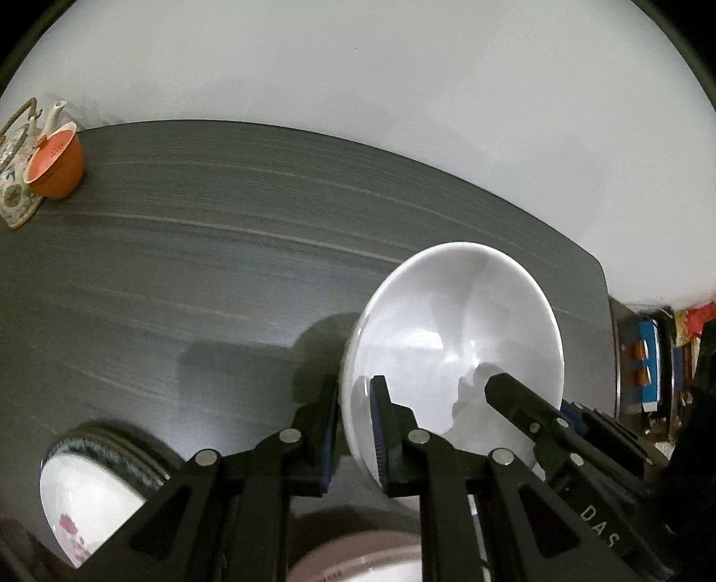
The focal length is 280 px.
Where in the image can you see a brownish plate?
(354, 558)

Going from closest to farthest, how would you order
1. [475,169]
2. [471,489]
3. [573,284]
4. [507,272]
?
1. [471,489]
2. [507,272]
3. [475,169]
4. [573,284]

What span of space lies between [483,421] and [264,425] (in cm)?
13.9

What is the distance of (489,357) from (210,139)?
0.985 ft

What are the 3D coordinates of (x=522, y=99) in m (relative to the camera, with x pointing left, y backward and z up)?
(-0.151, -0.163, 0.189)

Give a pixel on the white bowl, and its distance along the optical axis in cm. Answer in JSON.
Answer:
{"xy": [452, 340], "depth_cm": 15.2}

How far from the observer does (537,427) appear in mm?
102

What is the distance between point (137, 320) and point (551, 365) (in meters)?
0.267

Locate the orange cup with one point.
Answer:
(56, 168)

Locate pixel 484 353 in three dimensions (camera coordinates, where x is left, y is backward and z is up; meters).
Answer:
(-0.077, -0.150, -0.027)

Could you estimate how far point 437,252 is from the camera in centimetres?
11.1

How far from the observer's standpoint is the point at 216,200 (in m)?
0.194

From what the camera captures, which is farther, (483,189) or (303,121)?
(483,189)

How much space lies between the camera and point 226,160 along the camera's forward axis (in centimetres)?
20.6

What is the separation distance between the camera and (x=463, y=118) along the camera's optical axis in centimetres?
20.4

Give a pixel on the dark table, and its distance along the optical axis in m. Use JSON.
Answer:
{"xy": [188, 278], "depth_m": 0.174}

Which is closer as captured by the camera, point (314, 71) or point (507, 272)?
point (507, 272)

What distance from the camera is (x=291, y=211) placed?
0.690ft

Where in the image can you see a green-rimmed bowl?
(85,488)

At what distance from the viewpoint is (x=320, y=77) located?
0.178m

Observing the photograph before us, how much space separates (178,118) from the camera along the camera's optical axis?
201 mm

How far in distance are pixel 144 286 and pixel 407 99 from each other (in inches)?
10.56
